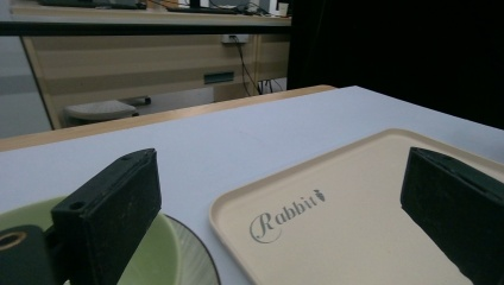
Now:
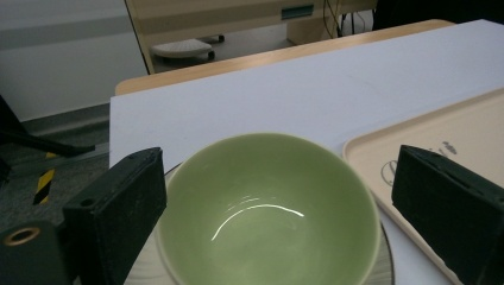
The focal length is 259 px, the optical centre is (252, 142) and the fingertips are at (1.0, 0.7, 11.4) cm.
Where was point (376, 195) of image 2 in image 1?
[236, 254]
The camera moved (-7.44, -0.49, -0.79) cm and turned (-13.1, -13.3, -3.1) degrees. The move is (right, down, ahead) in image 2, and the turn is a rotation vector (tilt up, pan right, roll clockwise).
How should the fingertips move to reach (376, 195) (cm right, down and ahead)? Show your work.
Match in image 1: (236, 254)
Lens distortion: small
Without the rotation = (236, 254) rotated by (13.1, 13.3, 3.1) degrees = (292, 190)
Parallax in x = 292 - 376 = -84 px
Pixels from centre = 292 - 252 = 40 px
Depth = (focal length * move right - pixels from centre * move ahead) / parallax = (259 * (-7.44) - 40 * (-0.79)) / (-84) = (-1926.96 - (-31.6)) / (-84) = -1895.36 / (-84) = 22.6 cm
Right of the camera = (x - centre x) * depth / focal length = (376 - 252) * 22.6 / 259 = 10.8 cm
Down from the camera = (y - centre y) * depth / focal length = (195 - 142) * 22.6 / 259 = 4.6 cm
From the fingertips = (right, down, depth) - fingertips = (10.8, 4.6, 22.6) - (1.0, 0.7, 11.4) = (9.8, 3.9, 11.2) cm
Between the fingers? no
